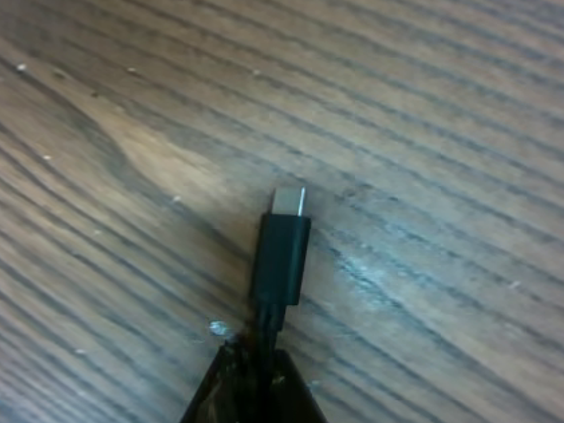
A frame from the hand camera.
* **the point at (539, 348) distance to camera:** 10.4 cm
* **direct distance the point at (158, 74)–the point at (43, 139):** 3.4 cm
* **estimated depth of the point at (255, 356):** 9.8 cm
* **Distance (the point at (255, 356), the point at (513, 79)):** 9.7 cm
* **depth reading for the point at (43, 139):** 10.9 cm
